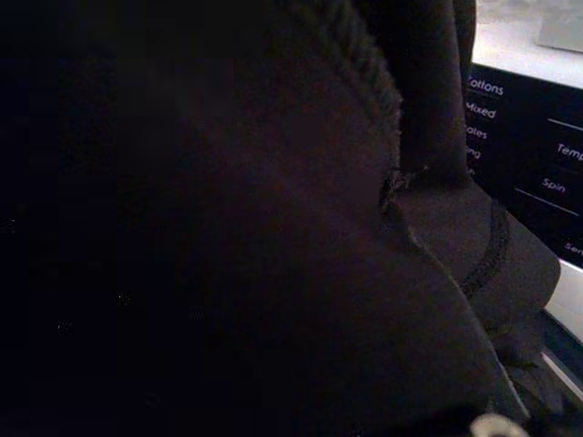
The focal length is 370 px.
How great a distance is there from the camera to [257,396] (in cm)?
6.0

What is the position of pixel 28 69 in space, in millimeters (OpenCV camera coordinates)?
(-31, -17, 44)

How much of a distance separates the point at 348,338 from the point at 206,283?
2.7cm

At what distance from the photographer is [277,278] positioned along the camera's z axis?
0.207 ft

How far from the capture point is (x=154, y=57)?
51mm

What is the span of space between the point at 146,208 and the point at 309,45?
0.04 m

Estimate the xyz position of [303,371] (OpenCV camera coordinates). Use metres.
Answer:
(0.003, 0.028, 0.062)

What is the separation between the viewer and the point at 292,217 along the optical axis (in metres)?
0.07

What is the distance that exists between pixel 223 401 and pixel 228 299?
0.02 metres

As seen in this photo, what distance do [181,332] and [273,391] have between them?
0.73 inches

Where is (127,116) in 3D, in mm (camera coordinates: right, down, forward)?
(-23, -14, 54)

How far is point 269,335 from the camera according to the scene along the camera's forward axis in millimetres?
61

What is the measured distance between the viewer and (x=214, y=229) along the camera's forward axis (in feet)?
0.20

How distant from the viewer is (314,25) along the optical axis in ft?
0.20

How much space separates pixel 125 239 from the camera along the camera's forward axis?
57mm

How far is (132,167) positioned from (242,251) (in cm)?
2.2

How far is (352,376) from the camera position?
0.210 ft

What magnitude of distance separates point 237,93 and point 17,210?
3.7 centimetres
